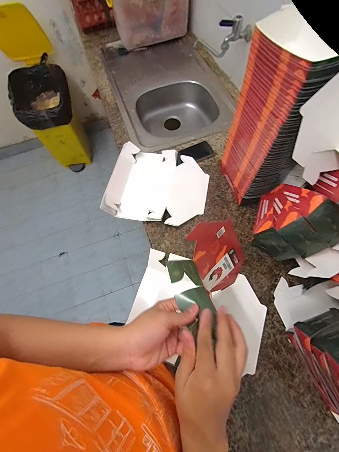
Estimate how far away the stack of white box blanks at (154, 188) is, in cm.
75.8
